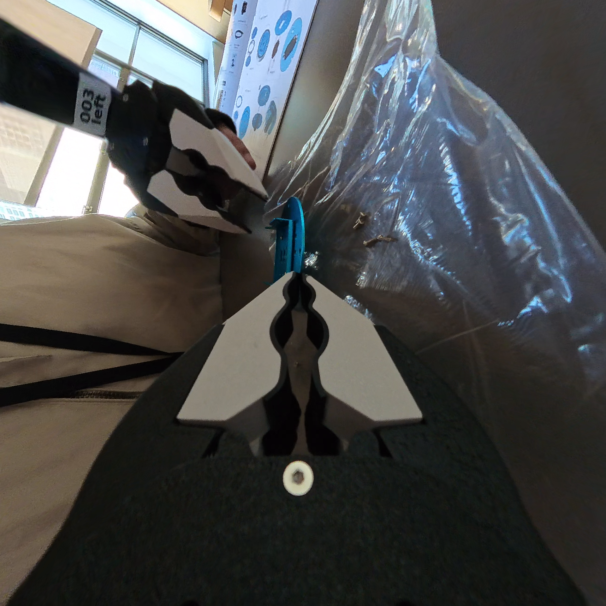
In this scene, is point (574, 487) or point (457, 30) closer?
point (574, 487)

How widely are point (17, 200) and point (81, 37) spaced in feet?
6.255

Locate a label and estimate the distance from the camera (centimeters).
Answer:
(92, 108), 20.0 centimeters

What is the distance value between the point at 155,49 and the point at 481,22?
4.775 m

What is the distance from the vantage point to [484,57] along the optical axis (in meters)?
0.094

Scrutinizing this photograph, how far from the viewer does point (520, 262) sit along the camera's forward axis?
8.0cm

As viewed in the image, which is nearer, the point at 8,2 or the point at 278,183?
the point at 278,183

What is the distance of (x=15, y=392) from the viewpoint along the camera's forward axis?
0.211 m

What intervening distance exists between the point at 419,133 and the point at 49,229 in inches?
15.41

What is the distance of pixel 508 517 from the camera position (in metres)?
0.047

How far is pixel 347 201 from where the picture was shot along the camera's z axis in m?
0.152

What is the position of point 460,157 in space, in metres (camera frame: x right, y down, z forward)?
(0.061, -0.056, 0.098)

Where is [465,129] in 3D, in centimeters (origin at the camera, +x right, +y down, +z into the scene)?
(6.2, -6.6, 9.7)

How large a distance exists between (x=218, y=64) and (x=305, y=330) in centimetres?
451.7

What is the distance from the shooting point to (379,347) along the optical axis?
85mm

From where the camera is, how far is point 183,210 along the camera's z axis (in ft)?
0.676

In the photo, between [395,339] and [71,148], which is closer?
[395,339]

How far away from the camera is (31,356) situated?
0.230m
